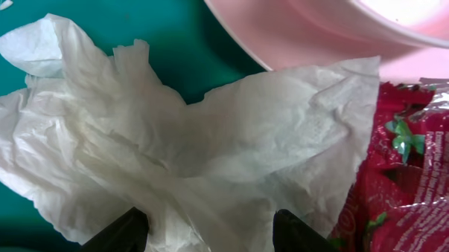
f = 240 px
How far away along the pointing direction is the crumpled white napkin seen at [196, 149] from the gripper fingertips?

0.7cm

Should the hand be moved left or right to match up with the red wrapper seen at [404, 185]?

right

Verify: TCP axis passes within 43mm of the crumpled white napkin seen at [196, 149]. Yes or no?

yes

